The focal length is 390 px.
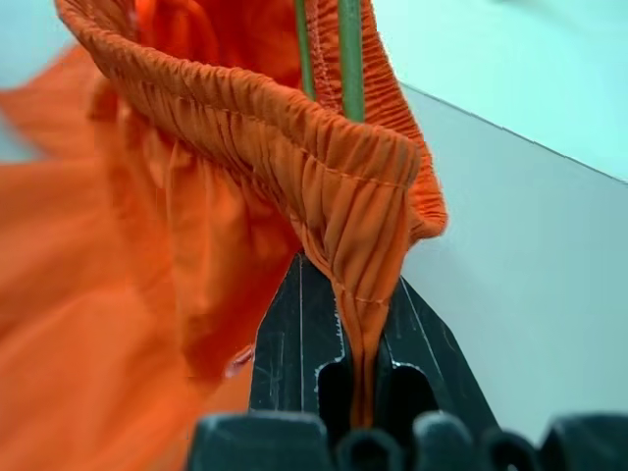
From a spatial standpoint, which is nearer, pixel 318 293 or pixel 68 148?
pixel 318 293

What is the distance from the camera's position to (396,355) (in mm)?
59

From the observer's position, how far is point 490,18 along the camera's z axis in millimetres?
439

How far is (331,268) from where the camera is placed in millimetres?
68

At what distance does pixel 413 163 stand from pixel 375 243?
0.046 ft

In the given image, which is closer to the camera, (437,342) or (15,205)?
(437,342)

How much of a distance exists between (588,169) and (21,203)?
422 millimetres

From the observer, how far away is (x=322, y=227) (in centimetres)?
6.9

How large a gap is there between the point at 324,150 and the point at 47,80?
0.26m

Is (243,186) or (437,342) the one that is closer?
(437,342)

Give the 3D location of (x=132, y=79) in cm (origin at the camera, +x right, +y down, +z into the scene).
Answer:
(-5.1, -4.5, 11.2)

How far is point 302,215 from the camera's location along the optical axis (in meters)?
0.07

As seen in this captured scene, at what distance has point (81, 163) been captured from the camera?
8.25 inches

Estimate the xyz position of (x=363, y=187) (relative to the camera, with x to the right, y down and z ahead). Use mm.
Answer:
(9, -7, 61)

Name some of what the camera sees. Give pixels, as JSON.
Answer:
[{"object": "thin wire hanger", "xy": [349, 59]}]

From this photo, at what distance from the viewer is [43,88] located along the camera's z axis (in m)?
0.24

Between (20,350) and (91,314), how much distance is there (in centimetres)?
3.1

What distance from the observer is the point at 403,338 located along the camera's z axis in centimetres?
6.2
